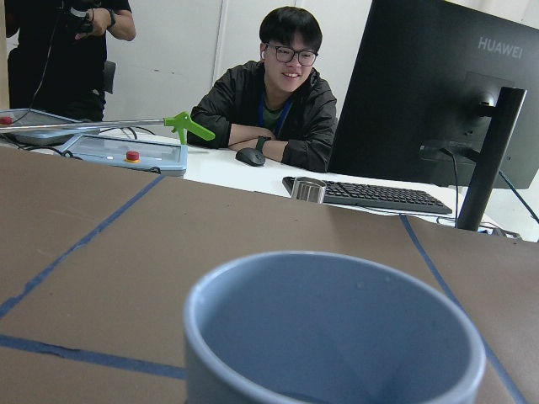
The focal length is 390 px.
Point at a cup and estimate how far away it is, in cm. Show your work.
Pixel: (307, 188)
Endpoints: (293, 186), (324, 192)
Size in pixels = sqrt((324 - 293)**2 + (192 - 186)**2) = 32 px
True size ~ 5.7 cm
Distance = focal length * true size / size in pixels = 390 * 5.7 / 32 = 69.5 cm
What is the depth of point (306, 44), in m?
1.125
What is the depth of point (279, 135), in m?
1.317
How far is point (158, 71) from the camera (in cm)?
244.9
